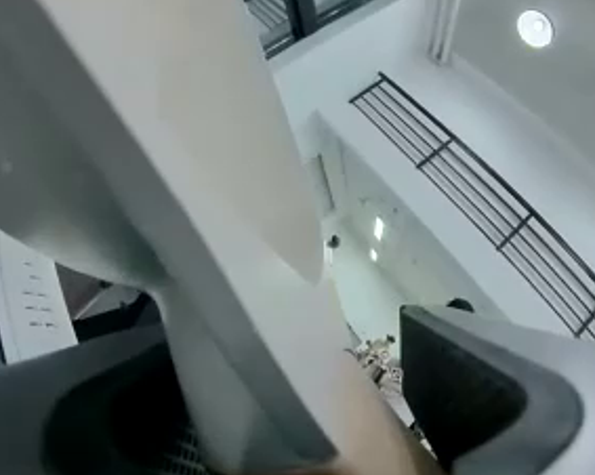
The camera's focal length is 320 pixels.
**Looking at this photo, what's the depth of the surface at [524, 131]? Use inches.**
158.5 in, roughly.

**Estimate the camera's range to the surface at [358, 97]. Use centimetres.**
Roughly 461.8 cm.

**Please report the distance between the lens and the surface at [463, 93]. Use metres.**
The depth is 4.334 m.

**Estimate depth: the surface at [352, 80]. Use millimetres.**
The camera is 4357 mm from the surface at [352, 80].

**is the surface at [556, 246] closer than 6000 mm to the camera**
yes

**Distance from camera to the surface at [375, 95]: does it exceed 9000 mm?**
no

